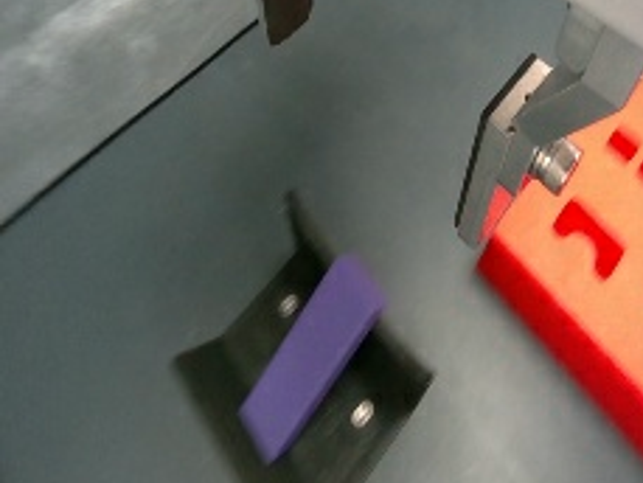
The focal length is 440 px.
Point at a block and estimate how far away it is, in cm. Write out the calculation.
Position in the image: (346, 304)
Edges: (283, 342), (335, 376)
Size in the image = √((335 - 283)² + (376 - 342)²) = 62 px
Physical size ≈ 3.6 cm
Distance from the camera = focal length × physical size / size in the image = 440 × 3.6 / 62 = 25.5 cm
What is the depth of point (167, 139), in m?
0.376
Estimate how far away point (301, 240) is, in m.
0.295
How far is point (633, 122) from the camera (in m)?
0.324
